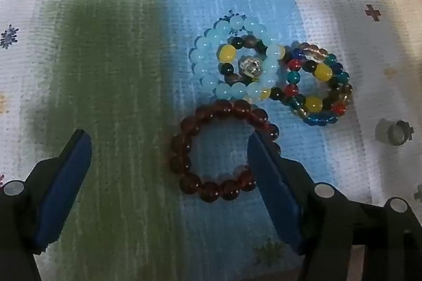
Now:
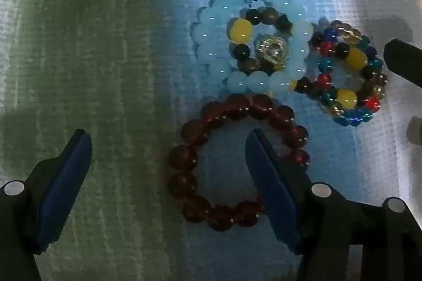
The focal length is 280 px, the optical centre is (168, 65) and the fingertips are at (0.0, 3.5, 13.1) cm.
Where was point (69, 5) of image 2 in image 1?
[99, 35]
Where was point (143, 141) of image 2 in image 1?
[152, 131]
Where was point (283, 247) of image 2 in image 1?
[268, 227]
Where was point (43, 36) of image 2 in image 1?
[80, 56]
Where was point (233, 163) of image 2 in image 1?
[219, 150]
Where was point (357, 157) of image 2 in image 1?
[325, 152]
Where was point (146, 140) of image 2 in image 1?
[154, 131]
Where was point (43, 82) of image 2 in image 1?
[80, 90]
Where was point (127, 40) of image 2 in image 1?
[142, 61]
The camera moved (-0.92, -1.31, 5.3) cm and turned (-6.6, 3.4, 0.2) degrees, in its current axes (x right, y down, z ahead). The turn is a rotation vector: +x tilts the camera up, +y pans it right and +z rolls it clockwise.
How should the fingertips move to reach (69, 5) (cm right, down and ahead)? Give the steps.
Match in image 1: (99, 35)
Lens distortion: too large to triangulate
Depth ≈ 15.1 cm
Right of the camera ≈ -5.7 cm
Down from the camera ≈ -3.4 cm
Offset = (right, down, depth) - fingertips = (-5.7, -3.4, 15.1) - (0.0, 3.5, 13.1) = (-5.7, -6.9, 2.0) cm
If I closed now, would that point be between the fingertips? no
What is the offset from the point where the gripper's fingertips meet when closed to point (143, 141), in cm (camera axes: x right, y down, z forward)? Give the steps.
Match in image 1: (152, 131)
Lens distortion: small
Corrected for the turn = (152, 131) rotated by (6.6, -3.4, -0.2) degrees = (136, 98)
Parallax in y = 98 - 141 = -43 px
Pixels from centre = 98 - 65 = 33 px
Depth = (focal length × move down - pixels from centre × move ahead) / parallax = (280 × (-1.31) - 33 × 5.3) / (-43) = (-366.8 - 174.9) / (-43) = -541.7 / (-43) = 12.6 cm
Right of the camera = (x - centre x) × depth / focal length = (143 - 168) × 12.6 / 280 = -1.1 cm
Down from the camera = (y - centre y) × depth / focal length = (141 - 65) × 12.6 / 280 = 3.4 cm
Offset = (right, down, depth) - fingertips = (-1.1, 3.4, 12.6) - (0.0, 3.5, 13.1) = (-1.1, -0.1, -0.5) cm
If I closed now, would that point be between the fingertips? yes
